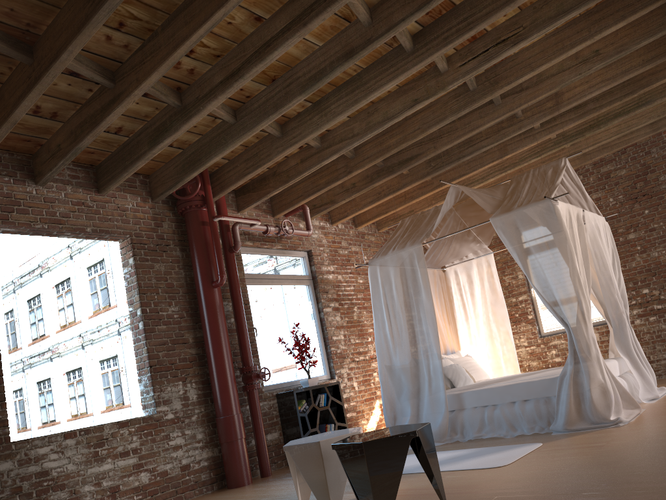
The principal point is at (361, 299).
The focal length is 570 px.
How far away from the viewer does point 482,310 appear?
302 inches

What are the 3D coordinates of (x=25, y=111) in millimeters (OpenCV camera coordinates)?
(-2410, -1342, 4099)

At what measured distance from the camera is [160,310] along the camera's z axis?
5.86 meters

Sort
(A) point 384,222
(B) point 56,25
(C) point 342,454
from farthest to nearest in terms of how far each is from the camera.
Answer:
(A) point 384,222, (B) point 56,25, (C) point 342,454

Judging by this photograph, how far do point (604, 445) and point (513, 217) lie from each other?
2.32m

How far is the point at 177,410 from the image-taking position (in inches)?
227

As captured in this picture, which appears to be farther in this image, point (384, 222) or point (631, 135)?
point (384, 222)

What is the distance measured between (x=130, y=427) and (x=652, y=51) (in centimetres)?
630

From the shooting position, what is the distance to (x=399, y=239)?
6691 millimetres

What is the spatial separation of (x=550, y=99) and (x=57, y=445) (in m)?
6.03

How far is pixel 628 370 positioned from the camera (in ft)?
21.5

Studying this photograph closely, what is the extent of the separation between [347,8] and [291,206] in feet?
10.8

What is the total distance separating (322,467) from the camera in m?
3.71

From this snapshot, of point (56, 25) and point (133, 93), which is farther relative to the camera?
point (133, 93)

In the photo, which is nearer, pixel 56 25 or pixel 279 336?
pixel 56 25

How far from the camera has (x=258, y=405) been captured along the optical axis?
6.24m

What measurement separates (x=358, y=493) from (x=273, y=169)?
441 centimetres

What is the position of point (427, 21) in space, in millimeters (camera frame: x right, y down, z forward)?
(527, -2256, 4663)

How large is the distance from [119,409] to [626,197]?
77.6 feet

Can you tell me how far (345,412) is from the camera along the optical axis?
23.8ft

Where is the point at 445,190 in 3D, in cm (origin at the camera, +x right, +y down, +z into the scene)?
(126, -163, 859)

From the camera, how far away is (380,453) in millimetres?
3164

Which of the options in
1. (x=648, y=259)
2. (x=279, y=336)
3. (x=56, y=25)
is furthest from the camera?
(x=648, y=259)
